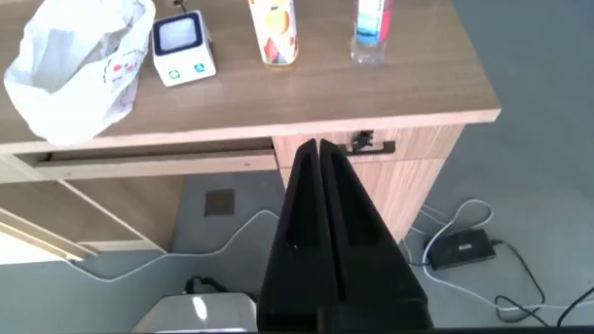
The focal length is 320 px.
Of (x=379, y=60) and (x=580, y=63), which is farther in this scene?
(x=580, y=63)

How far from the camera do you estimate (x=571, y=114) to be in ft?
4.42

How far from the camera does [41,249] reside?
1.00 metres

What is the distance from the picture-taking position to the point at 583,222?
1.09m

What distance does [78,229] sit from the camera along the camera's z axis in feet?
3.55

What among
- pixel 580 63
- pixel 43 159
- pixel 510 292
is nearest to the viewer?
pixel 43 159

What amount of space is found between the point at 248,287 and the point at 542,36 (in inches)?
74.98

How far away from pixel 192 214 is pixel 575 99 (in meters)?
1.71

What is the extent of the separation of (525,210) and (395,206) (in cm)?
67.5

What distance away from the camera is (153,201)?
1070mm

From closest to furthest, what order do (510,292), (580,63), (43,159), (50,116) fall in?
(50,116) → (43,159) → (510,292) → (580,63)

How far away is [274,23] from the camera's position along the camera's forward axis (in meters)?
0.48

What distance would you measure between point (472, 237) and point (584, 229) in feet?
1.31

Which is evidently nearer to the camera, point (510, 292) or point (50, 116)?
point (50, 116)

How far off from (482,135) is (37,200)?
1634 mm

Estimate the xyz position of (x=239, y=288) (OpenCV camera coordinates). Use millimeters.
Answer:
(-198, 417, 1070)

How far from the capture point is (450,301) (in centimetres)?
98.5

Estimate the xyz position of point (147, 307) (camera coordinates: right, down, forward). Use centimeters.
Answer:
(-51.3, 48.1, 106.0)

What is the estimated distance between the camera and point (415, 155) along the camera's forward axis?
23.46 inches

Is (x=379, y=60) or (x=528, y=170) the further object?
(x=528, y=170)

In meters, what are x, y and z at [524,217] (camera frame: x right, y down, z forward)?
(0.810, 0.180, 1.125)

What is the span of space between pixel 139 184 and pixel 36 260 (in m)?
0.51

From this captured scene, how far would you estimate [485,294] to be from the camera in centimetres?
99.1
